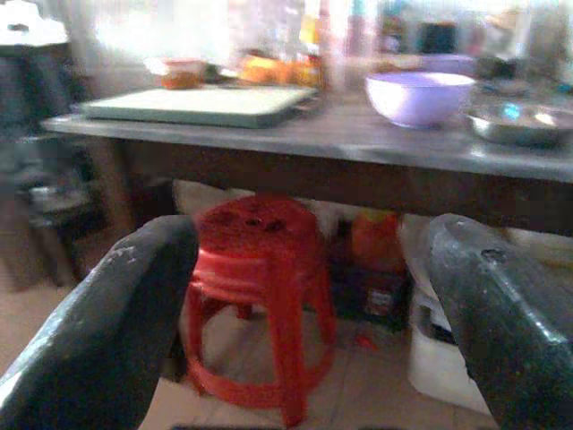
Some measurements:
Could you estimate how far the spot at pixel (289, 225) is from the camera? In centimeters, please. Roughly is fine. It's roughly 76 cm from the lens.
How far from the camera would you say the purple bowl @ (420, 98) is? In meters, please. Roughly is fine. Estimated at 0.47 m.
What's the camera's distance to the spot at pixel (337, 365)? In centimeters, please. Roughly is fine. Approximately 96 cm.
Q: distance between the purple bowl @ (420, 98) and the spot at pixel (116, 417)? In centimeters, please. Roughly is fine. It comes to 49 cm.
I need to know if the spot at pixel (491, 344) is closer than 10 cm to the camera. Yes.
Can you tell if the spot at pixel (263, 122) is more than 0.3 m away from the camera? Yes.
